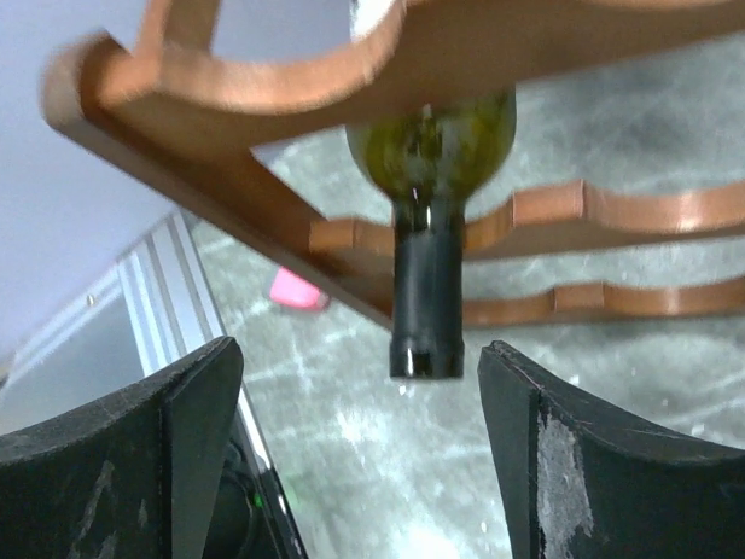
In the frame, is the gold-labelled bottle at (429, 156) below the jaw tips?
no

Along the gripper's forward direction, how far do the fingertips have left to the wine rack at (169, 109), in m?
around 0.048m

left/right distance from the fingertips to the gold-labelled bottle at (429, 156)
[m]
right by 0.025m

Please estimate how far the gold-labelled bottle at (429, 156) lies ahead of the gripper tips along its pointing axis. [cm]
around 9.1cm

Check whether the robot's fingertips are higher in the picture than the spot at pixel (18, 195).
no

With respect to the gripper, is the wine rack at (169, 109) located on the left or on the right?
left

